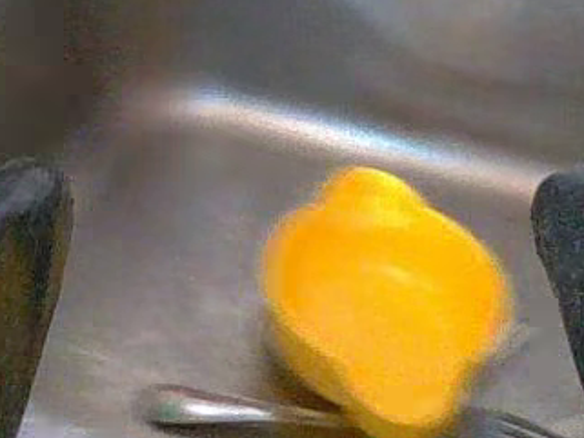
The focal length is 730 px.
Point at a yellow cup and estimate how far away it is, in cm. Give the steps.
Pixel: (382, 293)
Edge pixels: (277, 227), (473, 375)
Span in pixels = √((473 - 277)² + (375 - 227)²) = 246 px
Physical span ≈ 10.6 cm
Depth = focal length · physical span / span in pixels = 730 · 10.6 / 246 = 31.5 cm
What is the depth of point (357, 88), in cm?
43.4
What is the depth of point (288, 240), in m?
0.338
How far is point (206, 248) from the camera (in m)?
0.396
